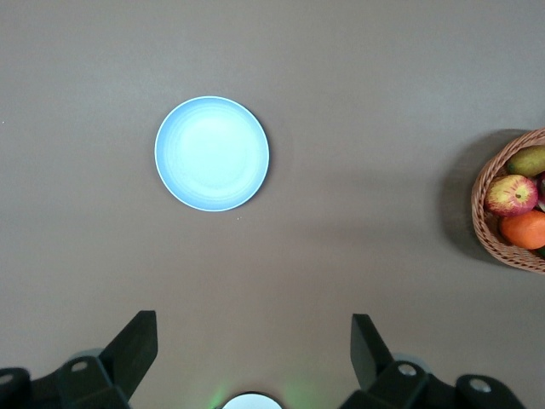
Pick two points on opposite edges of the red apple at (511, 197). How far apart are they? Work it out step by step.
True span ~ 6.7 cm
Edges: (511, 175), (511, 216)
Span in the image = 216 - 175 = 41 px
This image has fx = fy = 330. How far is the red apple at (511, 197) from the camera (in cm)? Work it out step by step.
Distance = focal length * true span / span in the image = 330 * 6.7 / 41 = 53.9 cm
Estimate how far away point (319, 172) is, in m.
0.603
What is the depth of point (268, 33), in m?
0.552
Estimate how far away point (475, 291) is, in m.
0.651
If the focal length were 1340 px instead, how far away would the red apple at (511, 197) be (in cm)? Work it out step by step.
Distance = focal length * true span / span in the image = 1340 * 6.7 / 41 = 219.0 cm
